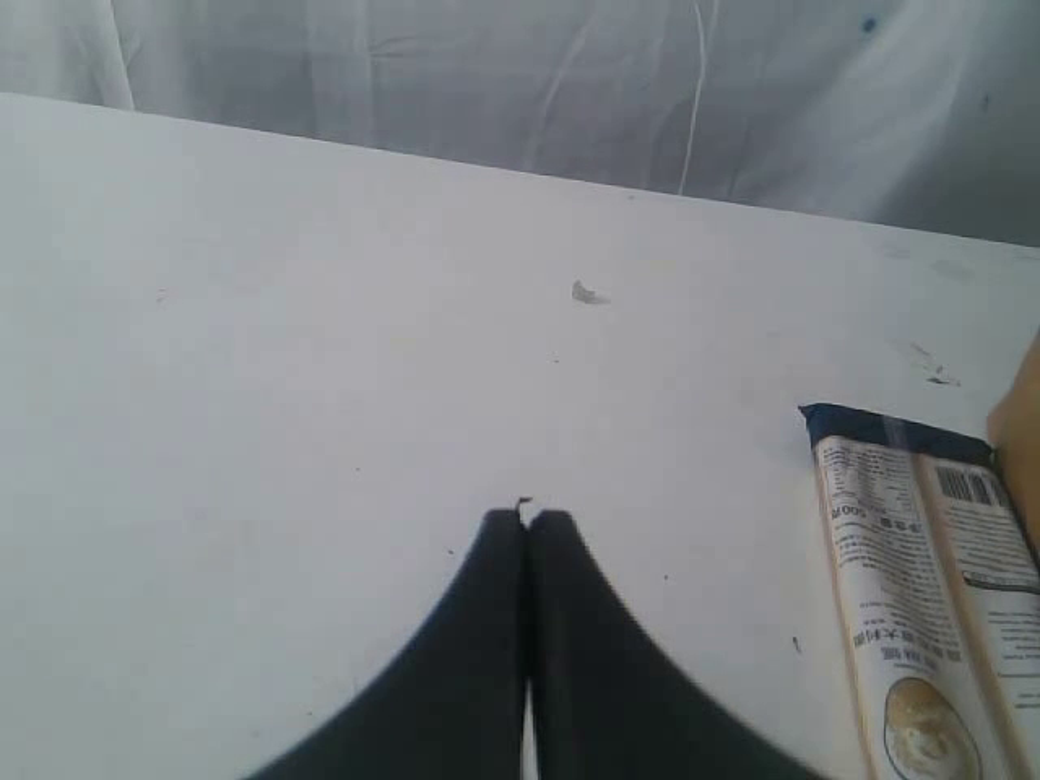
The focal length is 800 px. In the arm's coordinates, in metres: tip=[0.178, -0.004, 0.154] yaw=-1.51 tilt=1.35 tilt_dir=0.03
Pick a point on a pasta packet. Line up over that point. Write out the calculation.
Pasta packet: at (927, 602)
Where the gripper would land: below the picture
Offset right in the picture ≈ 0.183 m
Offset up in the picture ≈ 0.131 m
Picture right, in the arm's axes = (cos(yaw), sin(yaw)) = (cos(-1.51), sin(-1.51)) = (0.061, -0.998)
Picture up, in the arm's axes = (-sin(yaw), cos(yaw)) = (0.998, 0.061)
Move = offset right * picture right + offset up * picture up = 0.183 * (0.061, -0.998) + 0.131 * (0.998, 0.061) = (0.142, -0.175) m
New position = tip + move = (0.178, -0.004) + (0.142, -0.175) = (0.320, -0.179) m
Distance to move = sqrt(0.142^2 + (-0.175)^2) = 0.225 m
Lined up before the move (within 0.02 m)? 0.225 >= 0.02, so no
